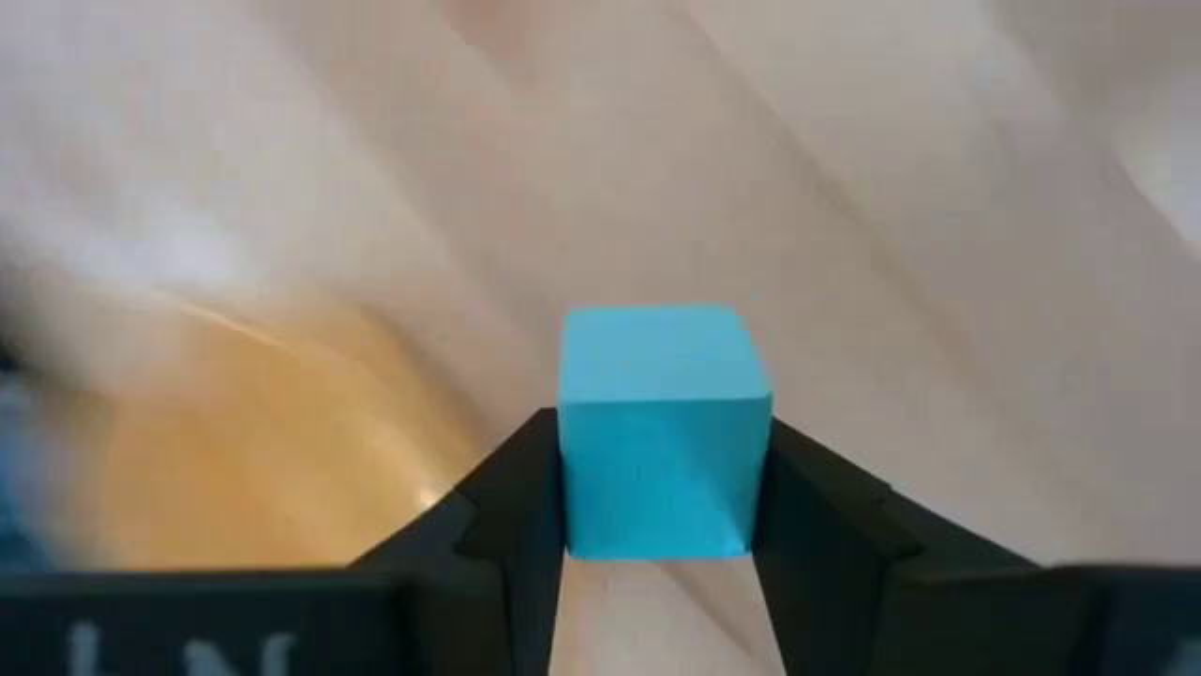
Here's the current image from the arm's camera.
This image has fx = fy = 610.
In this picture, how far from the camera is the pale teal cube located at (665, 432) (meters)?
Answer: Approx. 0.082 meters.
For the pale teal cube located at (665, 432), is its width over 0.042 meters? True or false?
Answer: False.
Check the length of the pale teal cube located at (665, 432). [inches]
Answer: Approx. 1.6 inches.
